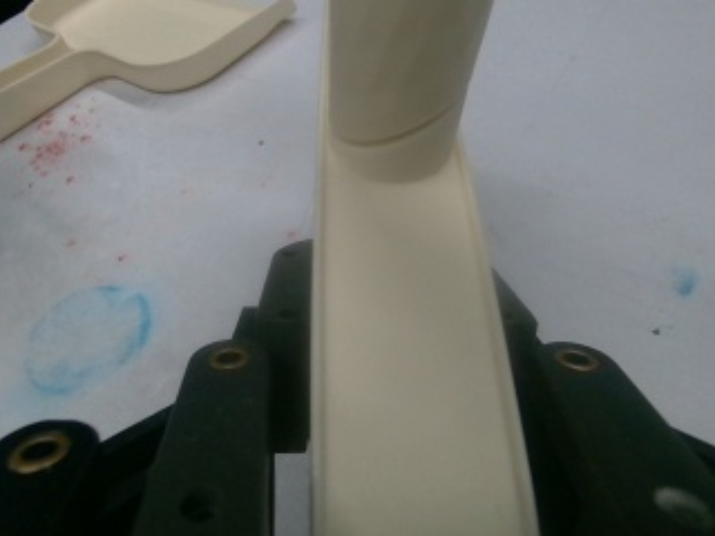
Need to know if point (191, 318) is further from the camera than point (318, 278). yes
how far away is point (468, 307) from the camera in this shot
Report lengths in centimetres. Estimated at 8 centimetres.
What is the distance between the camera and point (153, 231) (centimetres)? The camera is 21 centimetres from point (153, 231).
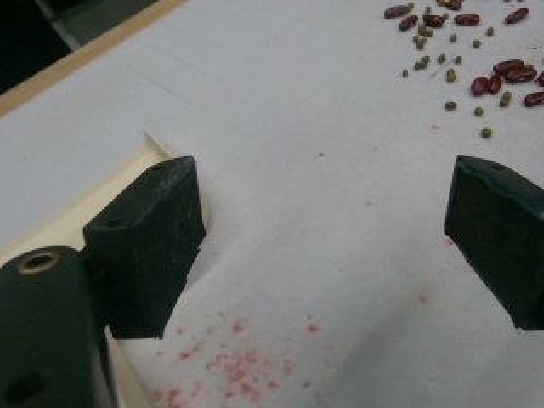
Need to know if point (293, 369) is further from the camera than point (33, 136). no
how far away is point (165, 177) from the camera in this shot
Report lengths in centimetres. Estimated at 10 centimetres.
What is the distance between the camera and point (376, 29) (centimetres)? The camera is 27 centimetres from point (376, 29).
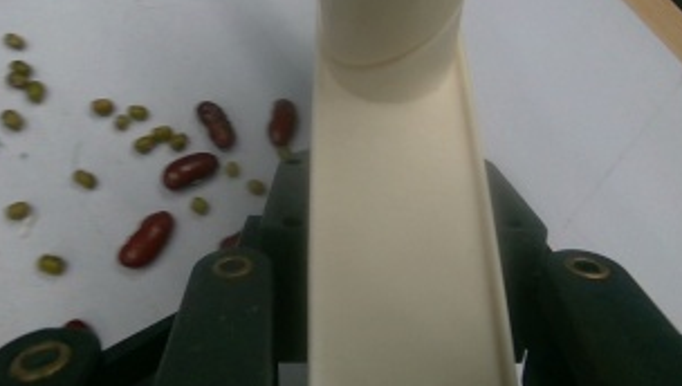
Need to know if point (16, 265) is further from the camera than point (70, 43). no
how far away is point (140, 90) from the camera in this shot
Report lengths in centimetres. Estimated at 14 centimetres.
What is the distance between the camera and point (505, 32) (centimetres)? The camera is 21 centimetres from point (505, 32).
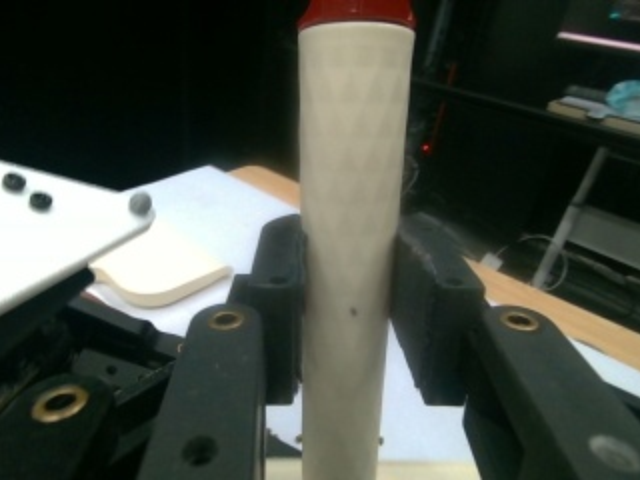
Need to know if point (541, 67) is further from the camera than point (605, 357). yes
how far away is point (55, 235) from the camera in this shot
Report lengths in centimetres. Estimated at 10 centimetres.
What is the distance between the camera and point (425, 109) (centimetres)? The camera is 189 centimetres from point (425, 109).
